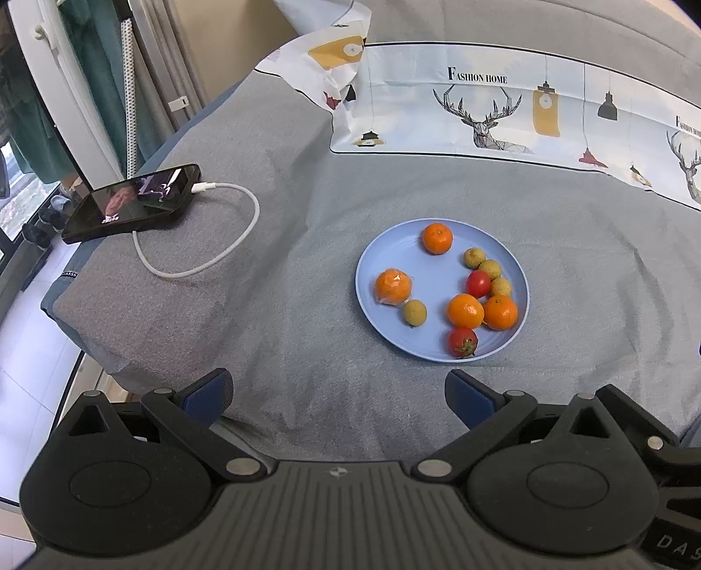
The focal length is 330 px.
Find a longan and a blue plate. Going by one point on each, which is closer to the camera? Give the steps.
Longan: at (414, 312), depth ≈ 32.9 cm
Blue plate: at (394, 258), depth ≈ 38.9 cm
Compare the depths: 32.9 < 38.9
Closer to the camera: longan
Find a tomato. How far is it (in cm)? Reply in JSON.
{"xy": [478, 283], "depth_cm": 33.6}
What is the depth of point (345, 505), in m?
0.050
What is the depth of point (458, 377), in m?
0.128
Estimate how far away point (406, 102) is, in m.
0.589
